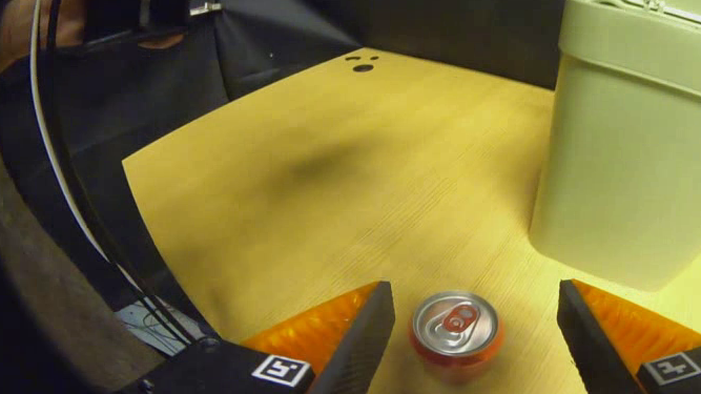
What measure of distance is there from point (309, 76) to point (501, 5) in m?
0.494

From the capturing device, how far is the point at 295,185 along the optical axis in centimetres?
48.5

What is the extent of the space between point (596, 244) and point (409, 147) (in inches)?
12.76

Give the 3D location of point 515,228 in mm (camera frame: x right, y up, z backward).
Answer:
(183, -45, -349)

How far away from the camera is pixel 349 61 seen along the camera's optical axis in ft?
2.759

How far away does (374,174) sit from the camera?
475 millimetres

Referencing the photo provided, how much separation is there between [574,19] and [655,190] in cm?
15.6

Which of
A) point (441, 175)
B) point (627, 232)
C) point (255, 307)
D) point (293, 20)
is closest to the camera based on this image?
point (627, 232)

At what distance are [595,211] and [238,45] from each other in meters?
1.058

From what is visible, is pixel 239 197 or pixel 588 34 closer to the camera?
pixel 588 34

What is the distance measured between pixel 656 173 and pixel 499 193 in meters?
0.235

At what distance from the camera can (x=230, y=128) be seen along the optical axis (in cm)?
65.3

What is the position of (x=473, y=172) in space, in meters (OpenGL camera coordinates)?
(0.166, 0.036, -0.435)

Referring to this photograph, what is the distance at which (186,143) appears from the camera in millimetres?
644

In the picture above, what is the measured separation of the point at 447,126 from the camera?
20.99 inches

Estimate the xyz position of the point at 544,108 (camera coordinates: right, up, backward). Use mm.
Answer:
(351, 183, -523)

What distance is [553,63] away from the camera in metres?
0.511

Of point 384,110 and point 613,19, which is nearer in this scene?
point 613,19

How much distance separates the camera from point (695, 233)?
0.157 meters

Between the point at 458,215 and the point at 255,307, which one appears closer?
the point at 255,307

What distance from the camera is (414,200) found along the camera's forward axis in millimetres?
419

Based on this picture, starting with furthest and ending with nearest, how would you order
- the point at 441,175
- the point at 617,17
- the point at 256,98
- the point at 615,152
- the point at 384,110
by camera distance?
the point at 256,98 > the point at 384,110 > the point at 441,175 > the point at 615,152 > the point at 617,17

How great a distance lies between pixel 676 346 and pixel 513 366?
0.213m
